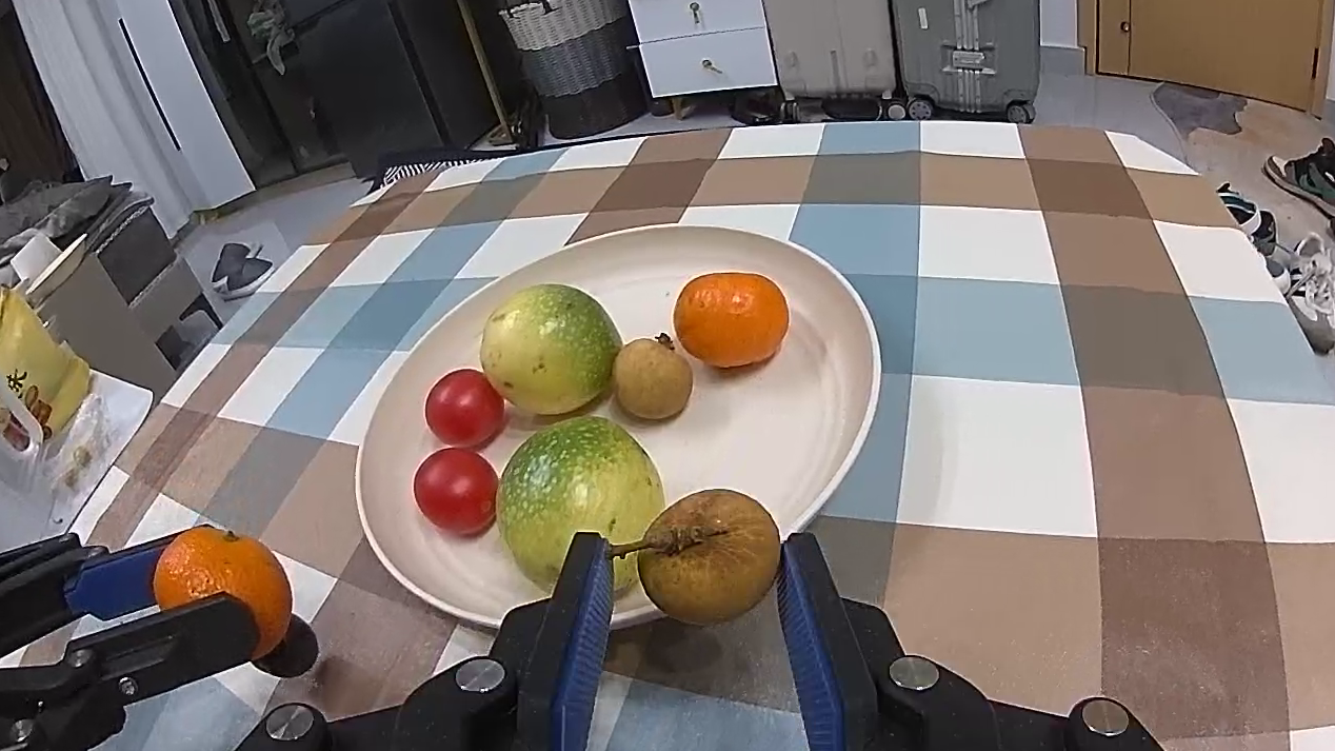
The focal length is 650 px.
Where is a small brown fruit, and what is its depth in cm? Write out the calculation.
Position in the image: (653, 377)
Edge pixels: (645, 339), (661, 419)
Size in the image = sqrt((661 - 645)^2 + (419 - 339)^2) = 82 px
Actual size: about 2.9 cm
Depth = focal length * actual size / size in the image = 650 * 2.9 / 82 = 23.0 cm
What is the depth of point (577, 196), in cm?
40.7
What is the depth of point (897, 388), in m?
0.229
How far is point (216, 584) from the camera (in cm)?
12.8
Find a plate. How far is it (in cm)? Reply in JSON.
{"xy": [776, 430], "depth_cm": 22.2}
